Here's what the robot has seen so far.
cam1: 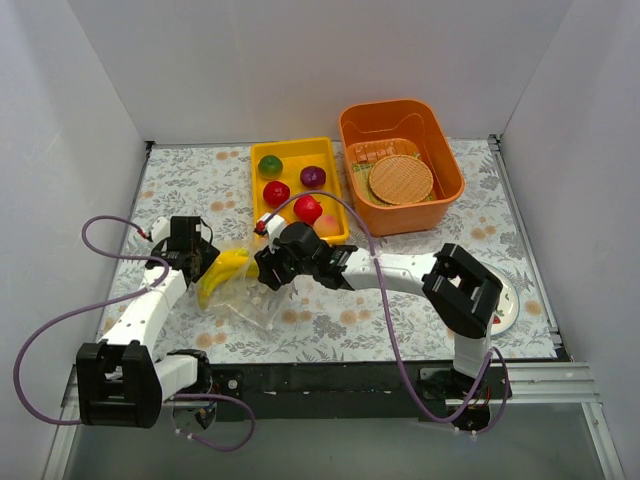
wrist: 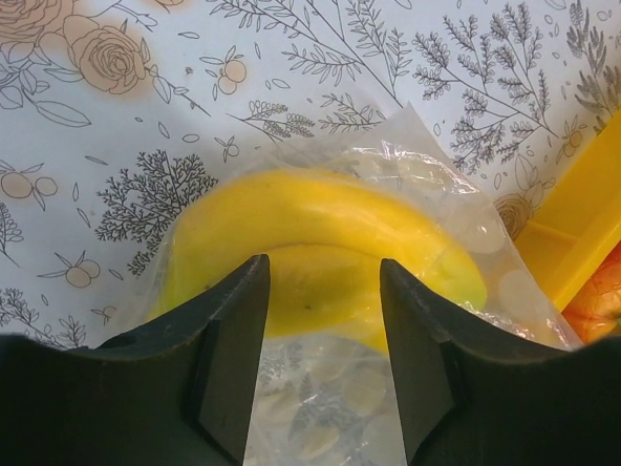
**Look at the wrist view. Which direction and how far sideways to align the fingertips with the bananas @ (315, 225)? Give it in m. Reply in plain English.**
My estimate is 0.004 meters left.

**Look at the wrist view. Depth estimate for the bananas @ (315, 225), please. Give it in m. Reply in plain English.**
The camera is 0.168 meters from the bananas @ (315, 225).

